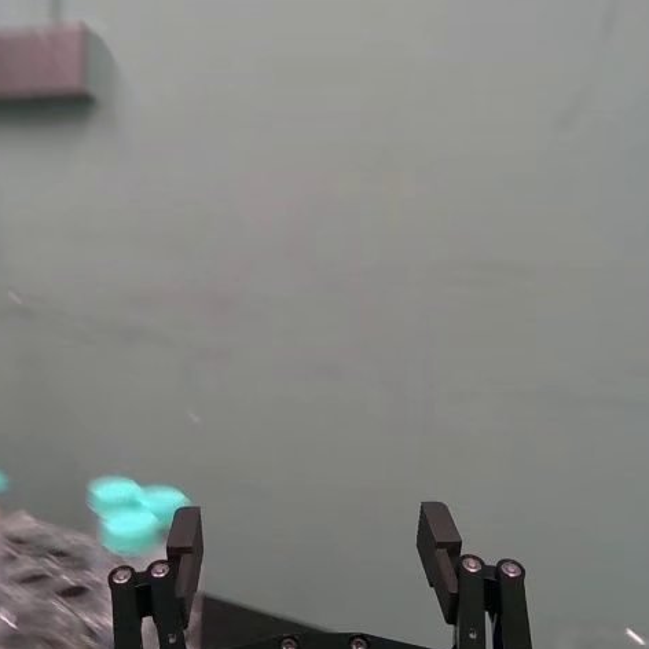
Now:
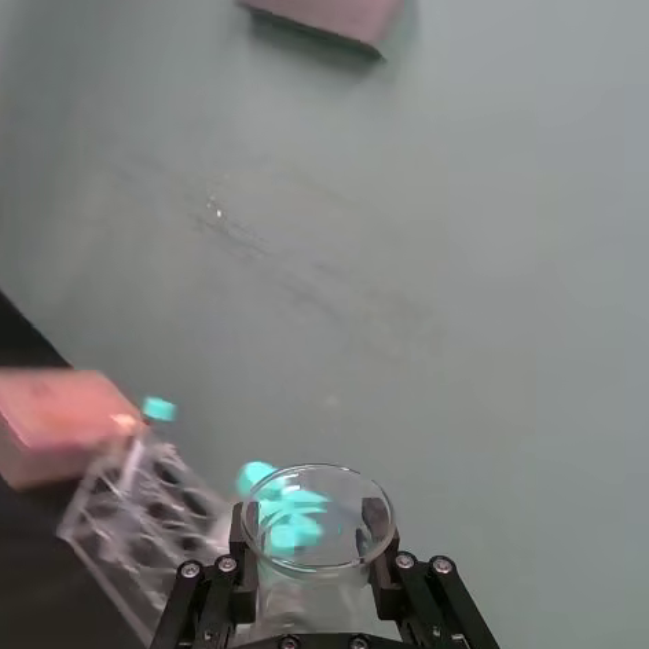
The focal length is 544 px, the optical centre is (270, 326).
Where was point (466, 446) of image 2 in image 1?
[265, 399]
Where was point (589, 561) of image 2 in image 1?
[385, 464]
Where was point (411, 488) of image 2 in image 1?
[229, 455]
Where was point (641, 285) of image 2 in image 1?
[362, 220]
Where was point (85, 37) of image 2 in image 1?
out of view
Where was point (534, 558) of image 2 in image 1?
[344, 479]
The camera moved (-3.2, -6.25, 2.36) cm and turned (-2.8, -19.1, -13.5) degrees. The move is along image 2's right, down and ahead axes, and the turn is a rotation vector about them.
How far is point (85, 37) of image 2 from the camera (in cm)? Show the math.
In image 1: out of view, so can't triangulate
Estimated depth ≈ 103.0 cm
